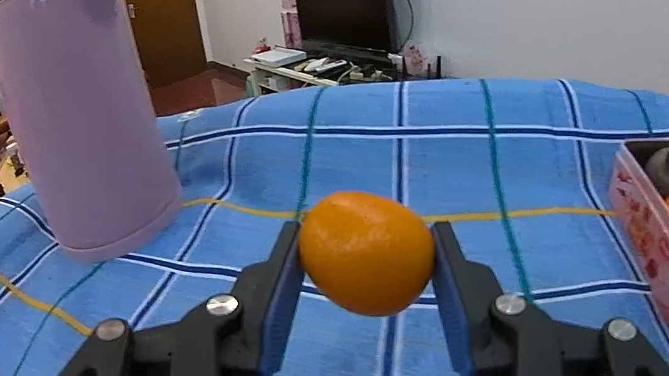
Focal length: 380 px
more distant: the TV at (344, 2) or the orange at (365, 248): the TV
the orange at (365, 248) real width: 1.5 in
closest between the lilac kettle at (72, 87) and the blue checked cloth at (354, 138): the lilac kettle
